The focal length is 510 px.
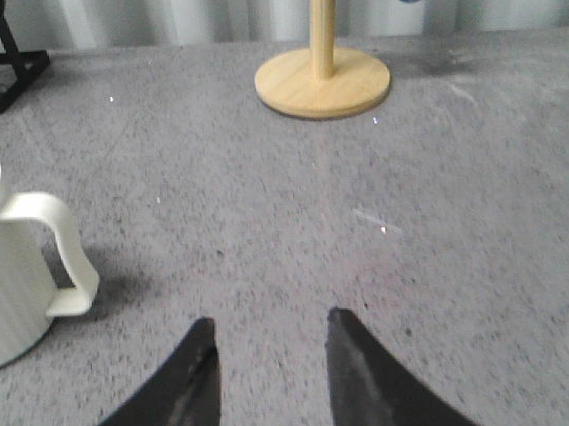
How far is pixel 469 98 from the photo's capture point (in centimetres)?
45.9

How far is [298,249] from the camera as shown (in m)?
0.325

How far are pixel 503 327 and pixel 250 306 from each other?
134mm

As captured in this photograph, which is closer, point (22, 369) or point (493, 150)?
point (22, 369)

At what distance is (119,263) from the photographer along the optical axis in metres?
0.326

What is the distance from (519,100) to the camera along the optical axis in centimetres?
45.1

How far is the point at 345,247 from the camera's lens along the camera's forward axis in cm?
32.3

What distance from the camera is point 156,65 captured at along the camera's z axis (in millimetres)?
570

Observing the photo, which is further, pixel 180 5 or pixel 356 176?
pixel 180 5

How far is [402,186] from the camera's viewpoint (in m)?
0.368

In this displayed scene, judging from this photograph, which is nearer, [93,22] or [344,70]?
[344,70]

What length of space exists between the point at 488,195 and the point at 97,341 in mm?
264

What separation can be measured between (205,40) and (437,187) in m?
0.379

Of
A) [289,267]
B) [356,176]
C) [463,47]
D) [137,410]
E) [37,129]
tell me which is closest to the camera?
[137,410]

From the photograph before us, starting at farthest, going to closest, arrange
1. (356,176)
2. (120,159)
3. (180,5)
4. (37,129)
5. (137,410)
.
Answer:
(180,5) → (37,129) → (120,159) → (356,176) → (137,410)

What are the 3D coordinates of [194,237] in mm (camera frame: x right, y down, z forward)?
(-60, 16, 341)

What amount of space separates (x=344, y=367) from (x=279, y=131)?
0.360 m

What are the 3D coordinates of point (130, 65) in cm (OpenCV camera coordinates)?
(-17.3, -16.5, 57.3)

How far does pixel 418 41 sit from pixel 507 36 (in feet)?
0.299

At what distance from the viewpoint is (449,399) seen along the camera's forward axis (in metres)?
0.242

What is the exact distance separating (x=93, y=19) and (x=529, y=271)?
1.819ft

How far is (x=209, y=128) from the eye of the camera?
0.452m

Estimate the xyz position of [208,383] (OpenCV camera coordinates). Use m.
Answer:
(-0.014, 0.031, 0.092)
